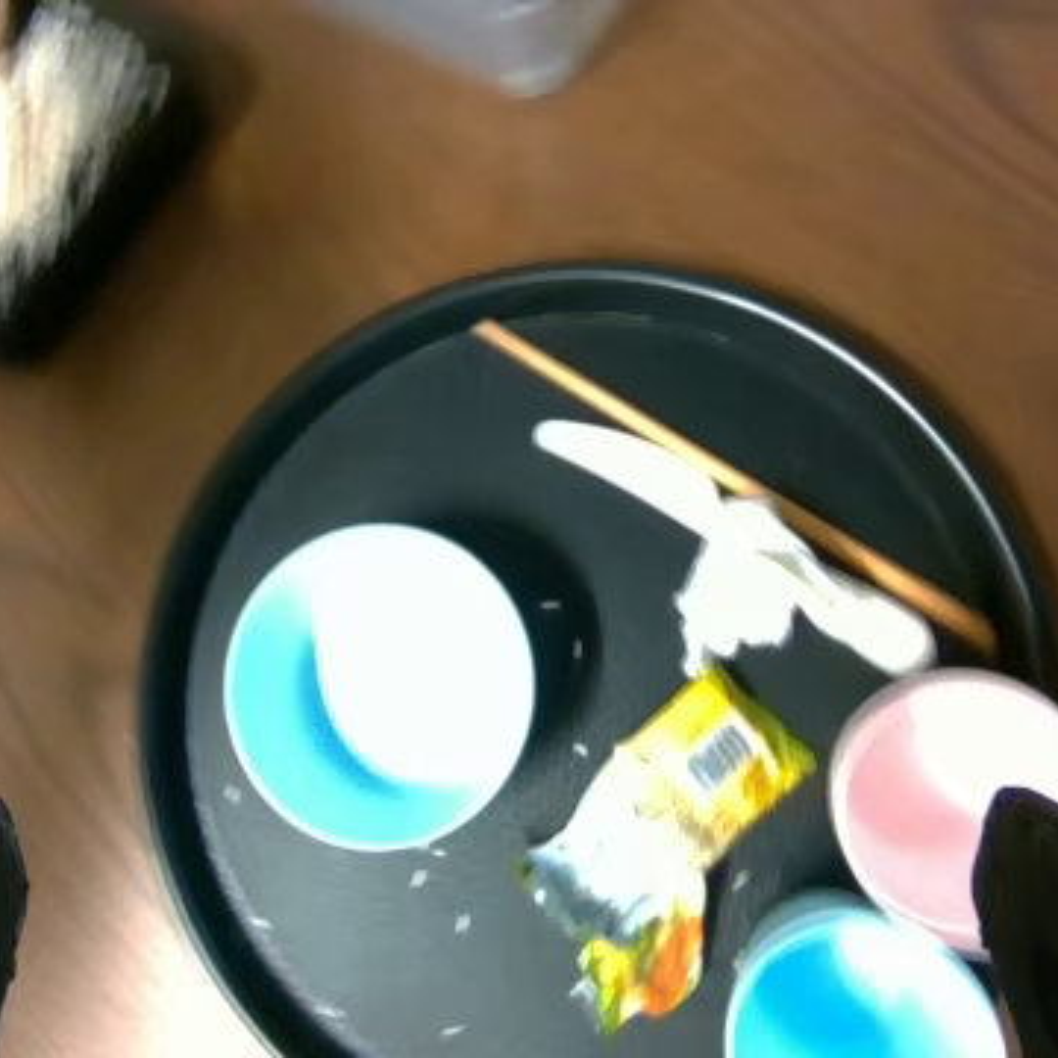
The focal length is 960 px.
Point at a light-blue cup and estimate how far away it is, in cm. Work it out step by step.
Position in the image: (856, 988)
Opposite edges: (739, 975), (974, 975)
Span in the image = 974 − 739 = 235 px
Real span ≈ 6.7 cm
Depth = focal length × real span ÷ span in the image = 960 × 6.7 ÷ 235 = 27.4 cm
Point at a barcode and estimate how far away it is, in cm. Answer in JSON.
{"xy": [718, 759], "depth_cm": 35.2}
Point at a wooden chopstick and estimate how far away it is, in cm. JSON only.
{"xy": [830, 539], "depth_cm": 36.8}
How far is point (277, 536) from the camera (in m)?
0.42
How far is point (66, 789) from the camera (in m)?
0.42
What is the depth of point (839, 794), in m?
0.28
